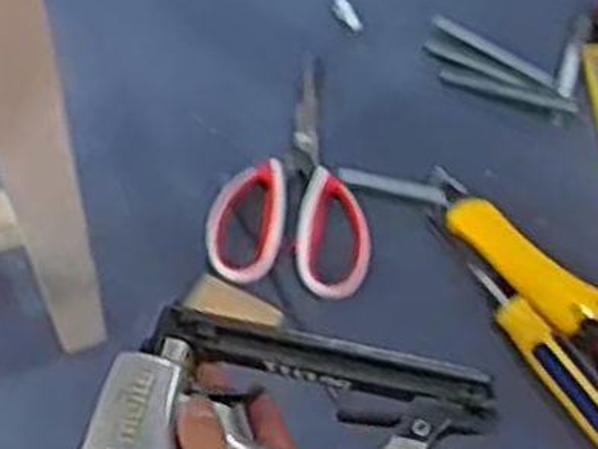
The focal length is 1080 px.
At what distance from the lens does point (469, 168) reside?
80.4 cm

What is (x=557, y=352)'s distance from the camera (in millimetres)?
739

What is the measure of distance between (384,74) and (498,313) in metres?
0.204

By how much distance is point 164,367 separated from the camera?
0.558 meters

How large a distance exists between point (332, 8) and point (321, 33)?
24 millimetres

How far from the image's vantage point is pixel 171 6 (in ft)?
2.799

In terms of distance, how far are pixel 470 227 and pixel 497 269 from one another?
0.035m

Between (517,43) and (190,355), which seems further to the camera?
(517,43)

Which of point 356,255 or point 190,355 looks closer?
point 190,355

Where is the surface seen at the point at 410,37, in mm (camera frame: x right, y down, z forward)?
(85, -143, 847)

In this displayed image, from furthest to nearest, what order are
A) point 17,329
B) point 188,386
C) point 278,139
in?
1. point 278,139
2. point 17,329
3. point 188,386

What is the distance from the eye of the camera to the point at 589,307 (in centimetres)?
75.2

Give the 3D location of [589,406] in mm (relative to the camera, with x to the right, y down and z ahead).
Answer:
(193, 122, 729)

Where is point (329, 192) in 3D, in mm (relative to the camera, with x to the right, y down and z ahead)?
(21, -23, 781)

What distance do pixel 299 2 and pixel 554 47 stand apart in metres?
0.198

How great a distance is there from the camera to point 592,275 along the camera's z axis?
0.804 metres

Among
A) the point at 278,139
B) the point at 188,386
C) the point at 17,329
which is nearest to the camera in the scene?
the point at 188,386

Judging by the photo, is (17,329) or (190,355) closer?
(190,355)

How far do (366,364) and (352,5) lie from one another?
0.377 meters

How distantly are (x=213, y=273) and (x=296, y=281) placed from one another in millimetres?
59

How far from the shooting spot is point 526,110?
826mm

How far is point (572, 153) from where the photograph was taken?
2.704ft

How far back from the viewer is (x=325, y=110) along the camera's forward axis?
81.4cm
